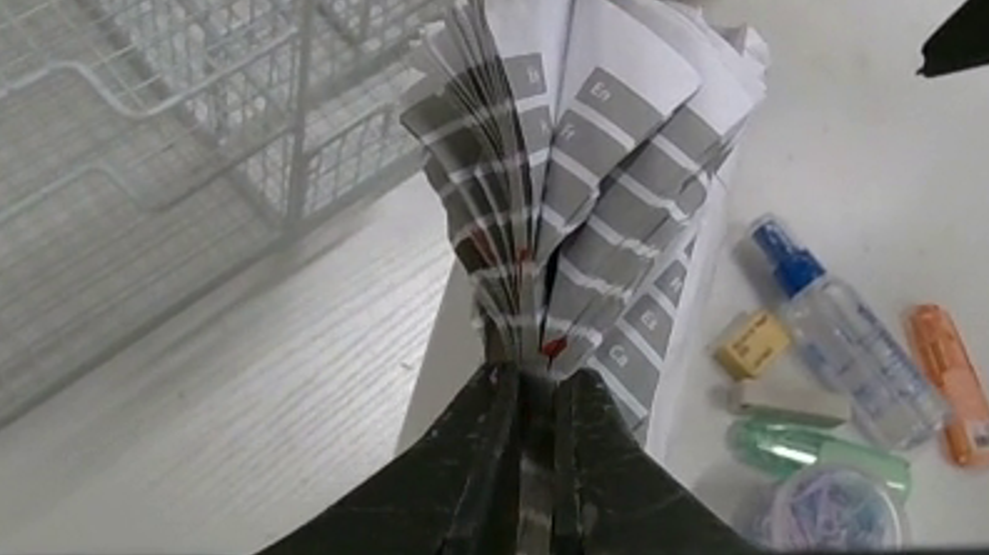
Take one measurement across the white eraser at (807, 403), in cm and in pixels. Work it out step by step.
Actual span ≈ 6.0 cm
Edge pixels: (730, 393), (851, 409)
Apparent span = √((851 − 730)² + (409 − 393)²) = 122 px
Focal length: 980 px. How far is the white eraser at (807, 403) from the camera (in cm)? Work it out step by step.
Distance = focal length × actual span / apparent span = 980 × 6.0 / 122 = 48.2 cm
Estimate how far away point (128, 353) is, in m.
0.402
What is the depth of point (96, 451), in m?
0.383
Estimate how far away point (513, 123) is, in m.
0.138
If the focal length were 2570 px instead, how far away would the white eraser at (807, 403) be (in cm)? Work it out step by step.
Distance = focal length × actual span / apparent span = 2570 × 6.0 / 122 = 126.4 cm
